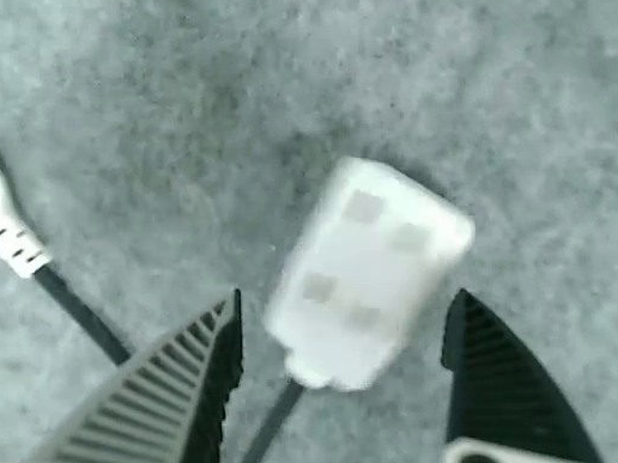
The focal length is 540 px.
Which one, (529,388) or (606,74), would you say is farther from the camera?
(606,74)

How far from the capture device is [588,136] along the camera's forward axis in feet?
0.420

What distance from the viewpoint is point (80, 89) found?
146mm

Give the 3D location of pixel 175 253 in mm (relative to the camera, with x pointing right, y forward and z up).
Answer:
(-38, 152, -6)

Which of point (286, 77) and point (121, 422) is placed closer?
point (121, 422)

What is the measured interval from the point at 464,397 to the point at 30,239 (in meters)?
0.128

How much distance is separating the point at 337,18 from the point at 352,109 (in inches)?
0.88

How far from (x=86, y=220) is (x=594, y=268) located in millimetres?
136

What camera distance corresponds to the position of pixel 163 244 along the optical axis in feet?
0.499

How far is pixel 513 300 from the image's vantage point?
0.456 ft

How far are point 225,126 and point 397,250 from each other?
0.056m

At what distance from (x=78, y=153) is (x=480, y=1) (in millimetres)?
112

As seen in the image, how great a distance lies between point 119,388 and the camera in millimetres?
92

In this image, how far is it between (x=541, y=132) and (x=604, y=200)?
22 mm

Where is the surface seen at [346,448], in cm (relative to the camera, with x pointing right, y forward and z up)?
(1.1, 15.5, -6.1)

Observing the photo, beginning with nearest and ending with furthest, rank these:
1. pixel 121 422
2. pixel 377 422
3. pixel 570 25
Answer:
pixel 121 422
pixel 570 25
pixel 377 422

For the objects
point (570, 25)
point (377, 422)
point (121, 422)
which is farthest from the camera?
point (377, 422)

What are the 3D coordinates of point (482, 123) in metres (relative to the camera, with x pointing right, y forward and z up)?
(0.042, 0.131, 0.026)

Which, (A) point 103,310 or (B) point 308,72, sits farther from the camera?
(A) point 103,310

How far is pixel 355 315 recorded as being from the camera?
0.426 feet

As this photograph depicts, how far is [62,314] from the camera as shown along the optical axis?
16.2 centimetres

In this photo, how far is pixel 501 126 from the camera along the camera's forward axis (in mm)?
131

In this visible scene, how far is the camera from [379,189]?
123 millimetres
